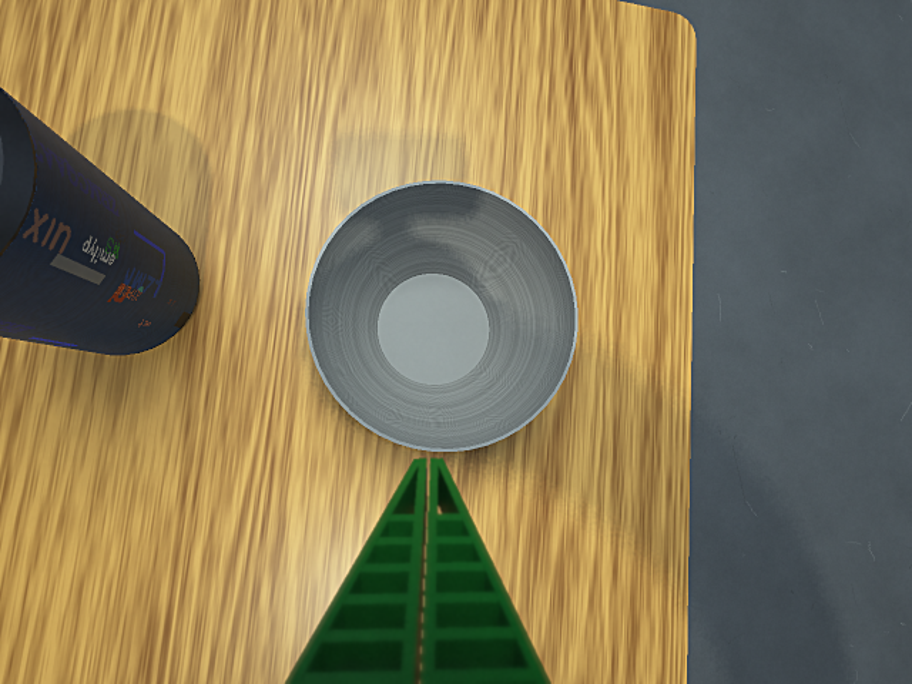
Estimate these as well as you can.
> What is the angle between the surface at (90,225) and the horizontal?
90°.
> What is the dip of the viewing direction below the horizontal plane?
79°.
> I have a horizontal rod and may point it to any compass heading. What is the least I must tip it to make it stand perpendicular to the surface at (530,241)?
19°.
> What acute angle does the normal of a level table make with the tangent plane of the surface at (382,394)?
34°.
